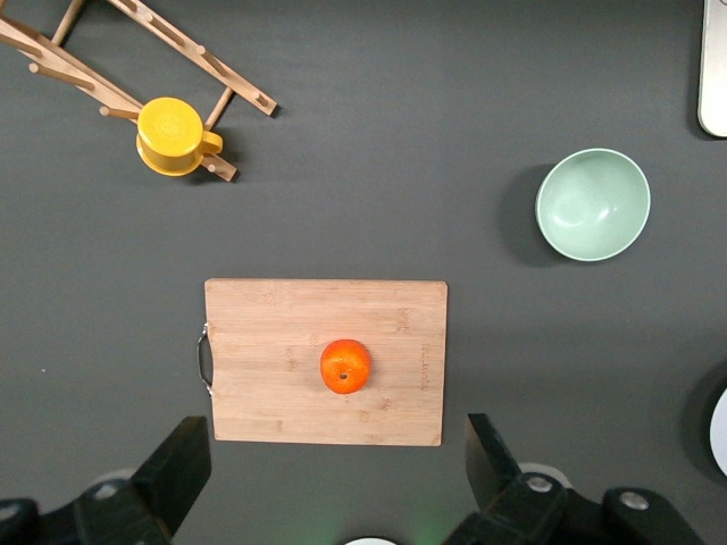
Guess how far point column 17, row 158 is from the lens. 59.4 cm
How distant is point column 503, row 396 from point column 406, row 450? 16.2 cm
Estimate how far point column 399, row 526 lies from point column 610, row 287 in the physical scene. 46.7 cm
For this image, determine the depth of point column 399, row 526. 66.6 cm
